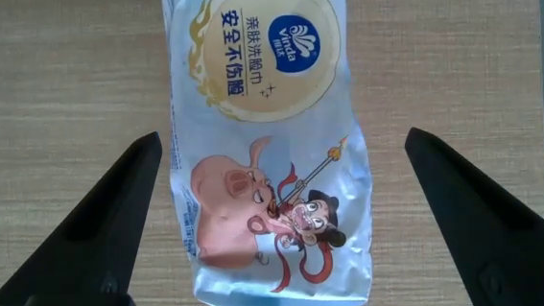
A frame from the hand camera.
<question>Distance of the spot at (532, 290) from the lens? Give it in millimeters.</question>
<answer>68 mm.</answer>
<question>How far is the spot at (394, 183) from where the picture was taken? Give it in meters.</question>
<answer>0.221 m.</answer>
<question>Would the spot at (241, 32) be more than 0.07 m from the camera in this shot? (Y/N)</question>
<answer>Y.</answer>
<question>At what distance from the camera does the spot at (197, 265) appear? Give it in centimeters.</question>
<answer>12.3 cm.</answer>
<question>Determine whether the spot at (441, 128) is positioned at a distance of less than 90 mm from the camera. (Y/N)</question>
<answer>N.</answer>
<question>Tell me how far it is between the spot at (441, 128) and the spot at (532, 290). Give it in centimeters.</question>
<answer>17.2 cm.</answer>
